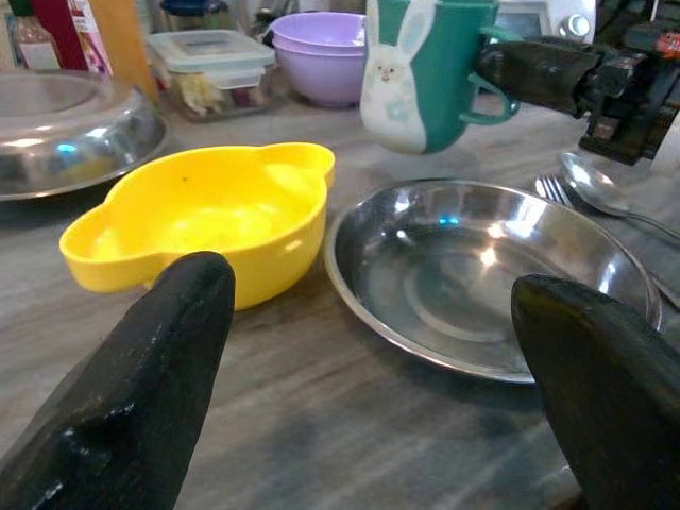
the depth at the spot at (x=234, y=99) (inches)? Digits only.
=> 16.9
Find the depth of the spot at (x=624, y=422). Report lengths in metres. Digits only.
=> 0.064
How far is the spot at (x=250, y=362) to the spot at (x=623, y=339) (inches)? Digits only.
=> 6.3
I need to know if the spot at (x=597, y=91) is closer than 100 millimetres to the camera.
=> No
